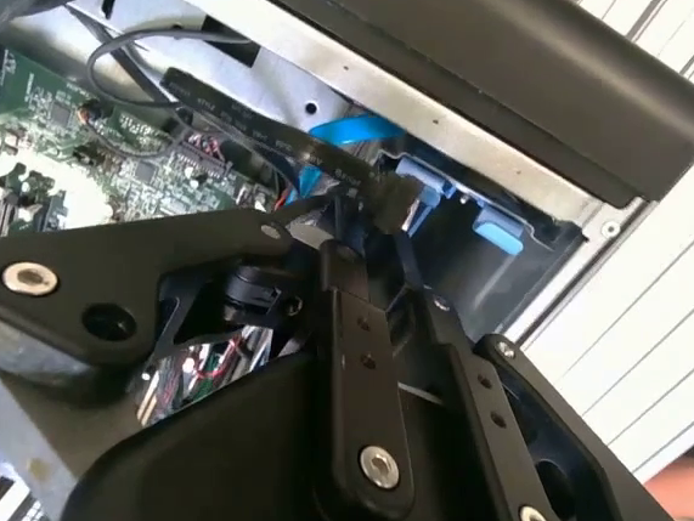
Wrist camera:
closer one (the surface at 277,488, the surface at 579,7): surface at 277,488
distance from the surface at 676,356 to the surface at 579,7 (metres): 0.31
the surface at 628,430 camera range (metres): 0.38
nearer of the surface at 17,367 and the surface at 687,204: surface at 17,367
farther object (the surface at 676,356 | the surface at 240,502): surface at 676,356
